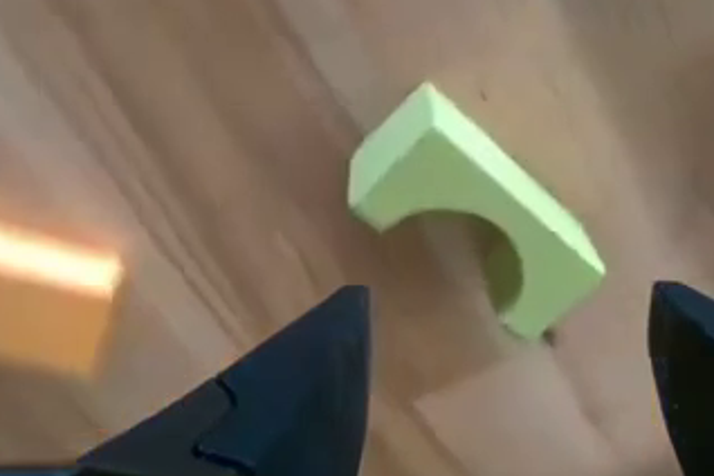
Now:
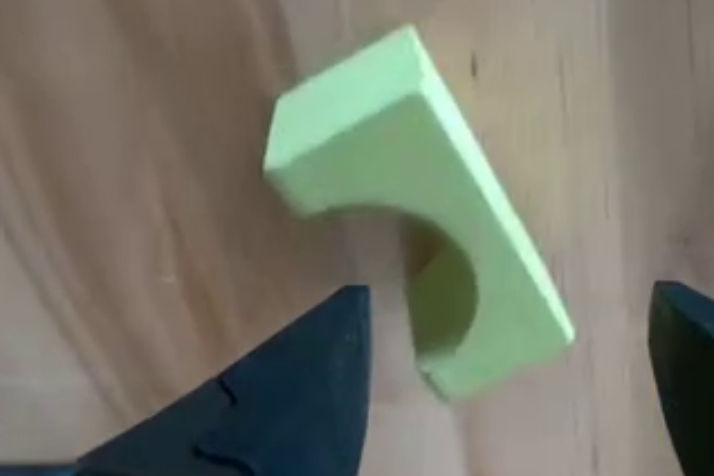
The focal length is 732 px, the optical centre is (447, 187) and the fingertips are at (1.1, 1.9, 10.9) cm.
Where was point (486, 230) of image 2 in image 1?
[514, 212]
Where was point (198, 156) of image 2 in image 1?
[306, 208]
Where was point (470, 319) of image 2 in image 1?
[521, 280]
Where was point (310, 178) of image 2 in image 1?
[379, 206]
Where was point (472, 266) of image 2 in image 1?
[511, 240]
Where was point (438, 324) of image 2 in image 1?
[505, 286]
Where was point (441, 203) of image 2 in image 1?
[475, 200]
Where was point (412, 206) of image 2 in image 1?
[456, 207]
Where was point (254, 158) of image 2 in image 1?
[342, 201]
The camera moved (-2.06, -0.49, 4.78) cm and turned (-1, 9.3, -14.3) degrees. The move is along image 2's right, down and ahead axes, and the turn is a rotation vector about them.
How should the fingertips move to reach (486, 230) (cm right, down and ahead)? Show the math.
Same point in image 1: (514, 212)
Lens distortion: small
Without the rotation = (514, 212) rotated by (1, -9.3, 14.3) degrees = (389, 200)
Shift in x = 389 - 486 = -97 px
Pixels from centre = 389 - 447 = -58 px
Depth = (focal length × move right - pixels from centre × move ahead) / shift = (732 × (-2.06) - (-58) × 4.78) / (-97) = (-1507.92 - (-277.24)) / (-97) = -1230.68 / (-97) = 12.7 cm
Right of the camera = (x - centre x) × depth / focal length = (486 - 447) × 12.7 / 732 = 0.7 cm
Down from the camera = (y - centre y) × depth / focal length = (230 - 187) × 12.7 / 732 = 0.7 cm
Offset = (right, down, depth) - fingertips = (0.7, 0.7, 12.7) - (1.1, 1.9, 10.9) = (-0.4, -1.2, 1.8) cm
If I closed now, would that point be between the fingertips? no
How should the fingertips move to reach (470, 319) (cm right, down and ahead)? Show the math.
Same point in image 1: (521, 280)
Lens distortion: small
Without the rotation = (521, 280) rotated by (1, -9.3, 14.3) degrees = (379, 268)
Shift in x = 379 - 470 = -91 px
Pixels from centre = 379 - 447 = -68 px
Depth = (focal length × move right - pixels from centre × move ahead) / shift = (732 × (-2.06) - (-68) × 4.78) / (-91) = (-1507.92 - (-325.04)) / (-91) = -1182.88 / (-91) = 13.0 cm
Right of the camera = (x - centre x) × depth / focal length = (470 - 447) × 13.0 / 732 = 0.4 cm
Down from the camera = (y - centre y) × depth / focal length = (319 - 187) × 13.0 / 732 = 2.3 cm
Offset = (right, down, depth) - fingertips = (0.4, 2.3, 13.0) - (1.1, 1.9, 10.9) = (-0.7, 0.4, 2.1) cm
If I closed now, would that point be between the fingertips? no
